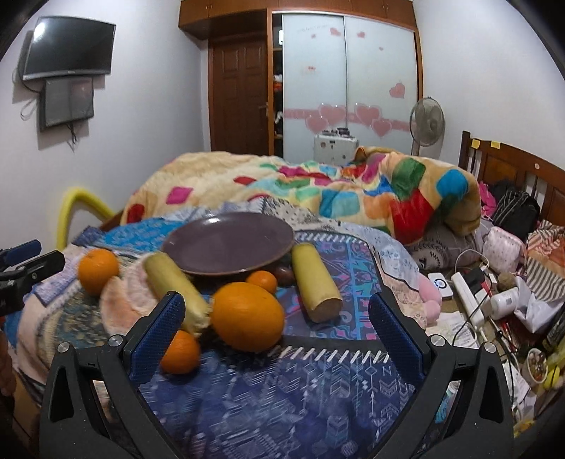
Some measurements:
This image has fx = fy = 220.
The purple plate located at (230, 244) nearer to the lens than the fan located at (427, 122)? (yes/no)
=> Yes.
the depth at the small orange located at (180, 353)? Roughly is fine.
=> About 13 cm.
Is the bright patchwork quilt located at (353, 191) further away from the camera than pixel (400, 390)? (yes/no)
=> Yes.
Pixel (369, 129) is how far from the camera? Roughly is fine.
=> About 180 cm.
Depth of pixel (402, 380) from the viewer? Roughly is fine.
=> About 13 cm.
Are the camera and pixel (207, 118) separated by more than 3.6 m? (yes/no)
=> No.
